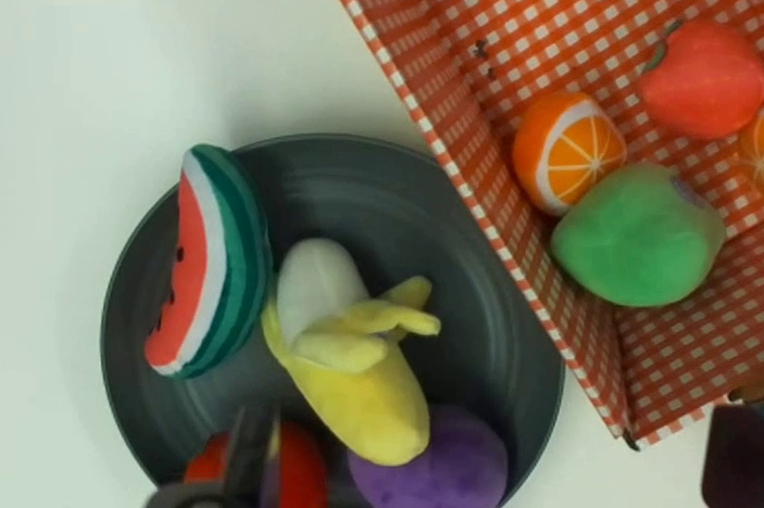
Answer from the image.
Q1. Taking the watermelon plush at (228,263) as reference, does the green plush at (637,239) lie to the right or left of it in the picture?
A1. right

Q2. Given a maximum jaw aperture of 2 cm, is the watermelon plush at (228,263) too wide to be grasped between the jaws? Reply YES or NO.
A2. YES

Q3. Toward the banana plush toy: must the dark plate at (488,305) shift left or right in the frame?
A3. left

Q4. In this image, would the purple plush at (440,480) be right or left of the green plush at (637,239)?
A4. left

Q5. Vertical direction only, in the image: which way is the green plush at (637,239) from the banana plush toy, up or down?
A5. up

